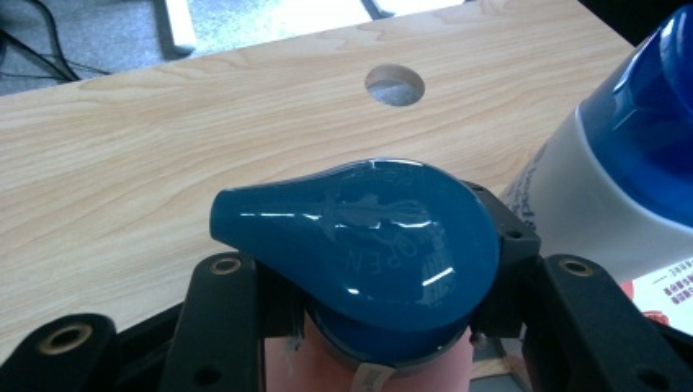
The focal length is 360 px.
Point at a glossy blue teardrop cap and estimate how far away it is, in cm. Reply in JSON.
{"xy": [373, 231], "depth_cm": 7.1}
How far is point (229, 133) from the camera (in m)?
0.259
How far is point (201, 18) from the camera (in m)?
1.284
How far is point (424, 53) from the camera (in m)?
0.319
